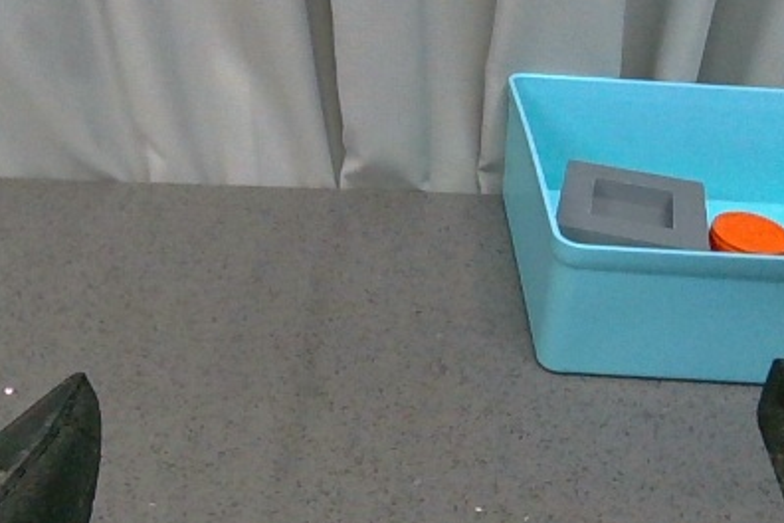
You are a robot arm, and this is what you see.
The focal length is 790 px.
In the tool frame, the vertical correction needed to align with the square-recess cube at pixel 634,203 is 6.4 inches down.
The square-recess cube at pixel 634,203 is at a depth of 20.1 inches.
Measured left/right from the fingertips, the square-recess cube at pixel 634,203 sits 7.0 inches right.
